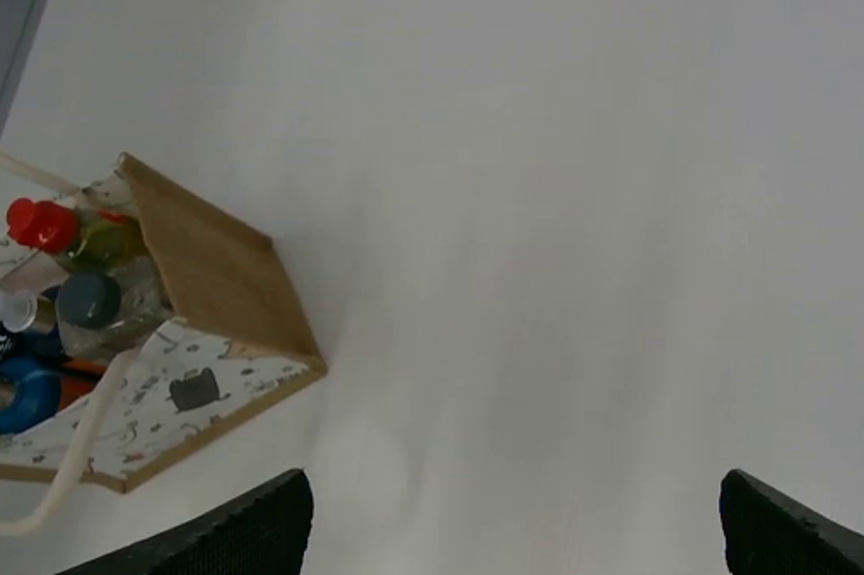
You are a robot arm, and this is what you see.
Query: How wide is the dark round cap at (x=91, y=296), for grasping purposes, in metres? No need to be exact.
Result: ~0.04 metres.
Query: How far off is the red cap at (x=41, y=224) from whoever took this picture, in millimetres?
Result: ~388 millimetres.
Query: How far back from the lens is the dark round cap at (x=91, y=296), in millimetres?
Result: ~394 millimetres.
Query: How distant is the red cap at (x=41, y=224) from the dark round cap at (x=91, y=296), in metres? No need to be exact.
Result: ~0.05 metres.
